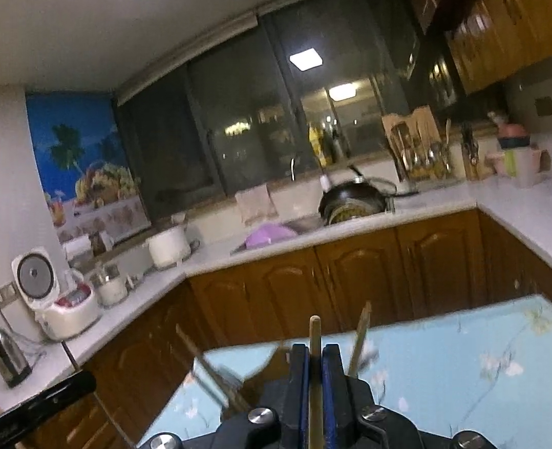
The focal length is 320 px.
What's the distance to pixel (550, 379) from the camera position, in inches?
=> approximately 10.5in
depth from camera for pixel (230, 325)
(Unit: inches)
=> approximately 62.3in
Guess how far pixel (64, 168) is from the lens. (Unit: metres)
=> approximately 1.722m
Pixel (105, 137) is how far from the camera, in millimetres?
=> approximately 2126mm
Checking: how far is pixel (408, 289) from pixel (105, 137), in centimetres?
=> approximately 229.2cm
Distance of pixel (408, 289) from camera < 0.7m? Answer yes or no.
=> no
